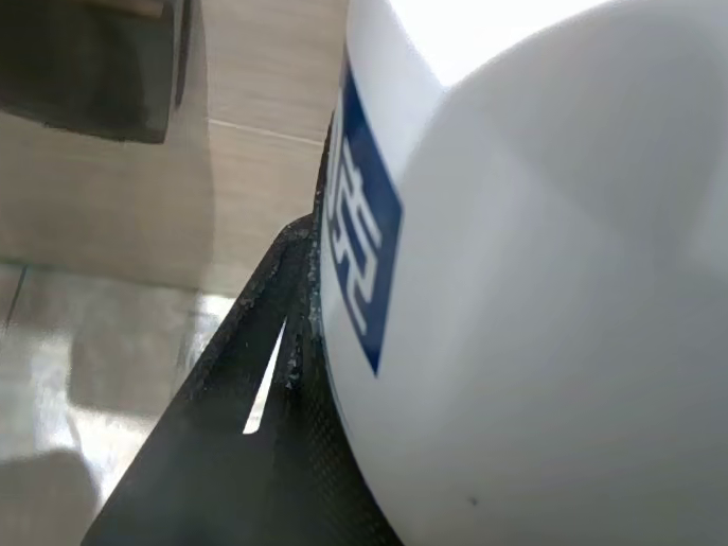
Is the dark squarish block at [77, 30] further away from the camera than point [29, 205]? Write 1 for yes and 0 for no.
0

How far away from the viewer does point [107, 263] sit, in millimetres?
~698 millimetres

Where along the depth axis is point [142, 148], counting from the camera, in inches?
~20.6 inches

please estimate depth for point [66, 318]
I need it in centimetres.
~69.8 centimetres

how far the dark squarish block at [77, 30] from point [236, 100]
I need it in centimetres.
~11.9 centimetres

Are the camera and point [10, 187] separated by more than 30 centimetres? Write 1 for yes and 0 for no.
1

